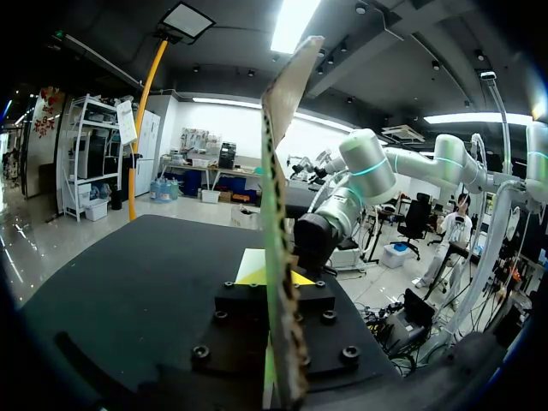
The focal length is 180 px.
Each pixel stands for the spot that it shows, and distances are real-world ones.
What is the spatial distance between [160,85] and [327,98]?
451.9 cm

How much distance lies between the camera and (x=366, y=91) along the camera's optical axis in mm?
3350

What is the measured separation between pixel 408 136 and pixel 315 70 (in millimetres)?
2884

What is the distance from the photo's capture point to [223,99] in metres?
4.098

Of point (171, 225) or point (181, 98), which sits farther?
point (181, 98)

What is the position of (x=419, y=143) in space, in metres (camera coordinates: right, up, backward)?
(4.441, 1.777, -4.068)

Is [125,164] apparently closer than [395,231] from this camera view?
Yes

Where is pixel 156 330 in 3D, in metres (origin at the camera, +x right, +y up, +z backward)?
(-0.183, -0.199, -0.177)

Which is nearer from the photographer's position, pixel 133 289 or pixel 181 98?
pixel 133 289

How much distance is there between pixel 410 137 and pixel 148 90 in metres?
5.185

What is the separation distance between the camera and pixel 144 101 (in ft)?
2.131

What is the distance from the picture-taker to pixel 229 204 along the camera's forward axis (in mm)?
3998

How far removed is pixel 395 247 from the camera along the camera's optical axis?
210.0 centimetres

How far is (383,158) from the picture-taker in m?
0.360

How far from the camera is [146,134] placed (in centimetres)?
311.5

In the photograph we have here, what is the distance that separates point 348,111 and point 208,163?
3.958 m

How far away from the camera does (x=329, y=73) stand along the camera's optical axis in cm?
270.1

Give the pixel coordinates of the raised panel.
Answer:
(280, 170)
